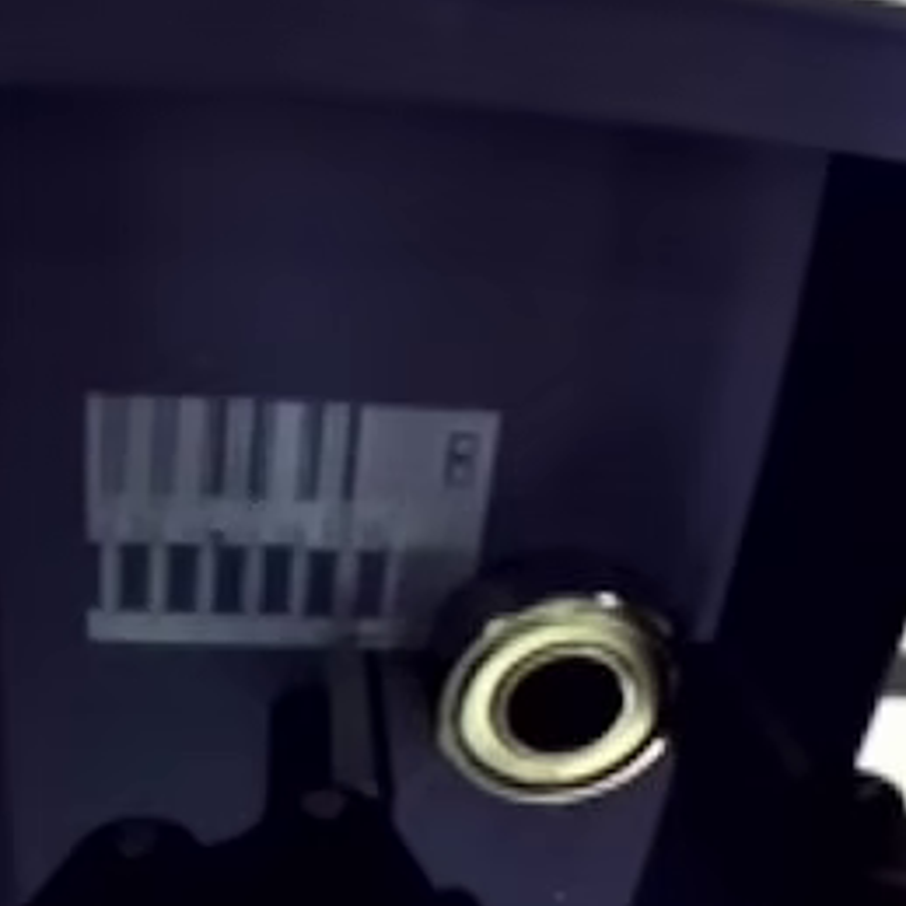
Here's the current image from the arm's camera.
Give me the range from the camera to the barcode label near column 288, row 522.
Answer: 0.169 metres.
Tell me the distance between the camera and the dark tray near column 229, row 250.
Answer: 0.150 metres.
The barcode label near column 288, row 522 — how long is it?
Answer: 0.050 metres.
